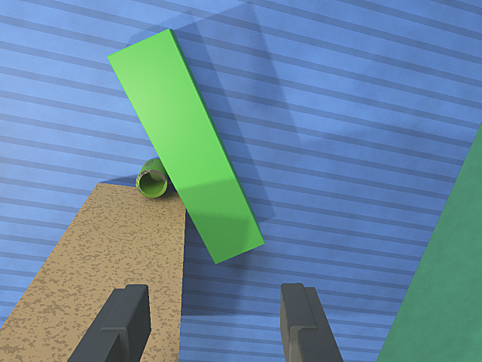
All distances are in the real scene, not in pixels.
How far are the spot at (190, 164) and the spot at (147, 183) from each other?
Around 0.081 meters
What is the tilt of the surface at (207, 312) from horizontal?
Around 0°
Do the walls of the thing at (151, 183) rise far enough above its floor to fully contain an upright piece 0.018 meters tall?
Yes
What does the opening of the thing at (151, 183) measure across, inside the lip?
Around 0.024 meters
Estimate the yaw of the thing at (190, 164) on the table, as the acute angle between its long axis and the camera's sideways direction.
Around 68°
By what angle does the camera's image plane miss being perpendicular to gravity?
Around 22°
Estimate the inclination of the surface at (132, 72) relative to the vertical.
Around 90°
